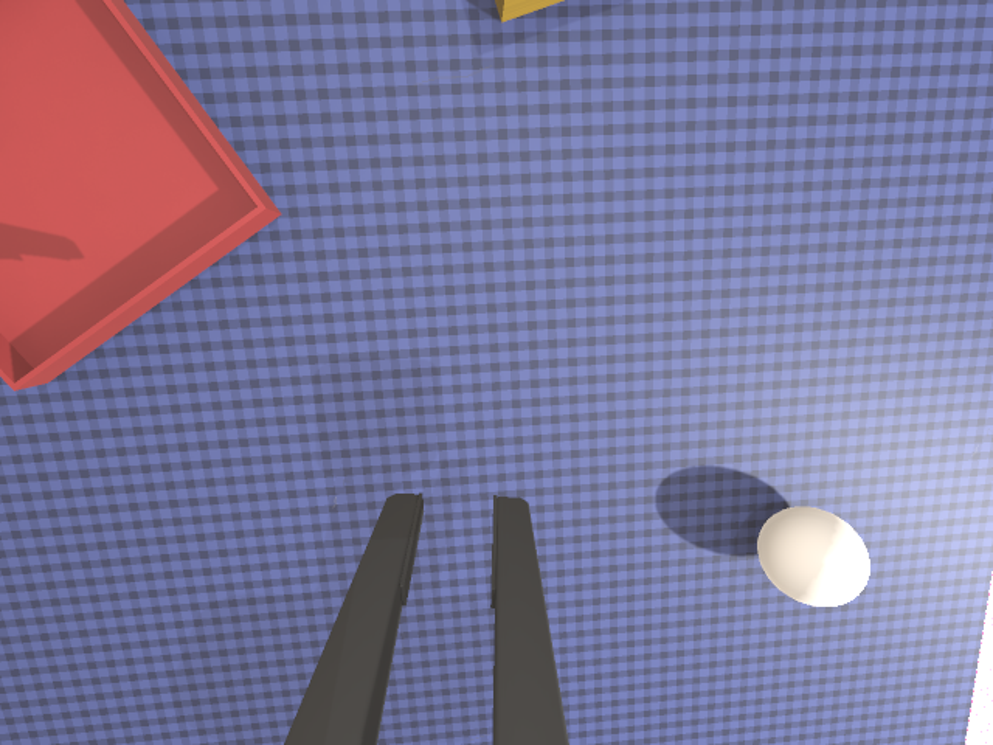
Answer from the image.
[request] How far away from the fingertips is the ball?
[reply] about 6.3 in
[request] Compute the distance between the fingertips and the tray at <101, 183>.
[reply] about 7.1 in
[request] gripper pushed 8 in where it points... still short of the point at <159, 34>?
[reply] no
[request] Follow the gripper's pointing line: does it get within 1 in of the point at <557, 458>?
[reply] no
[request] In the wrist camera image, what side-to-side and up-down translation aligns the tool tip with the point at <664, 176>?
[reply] right 2.9 in; up 2.0 in
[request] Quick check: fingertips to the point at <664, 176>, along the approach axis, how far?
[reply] about 5.0 in
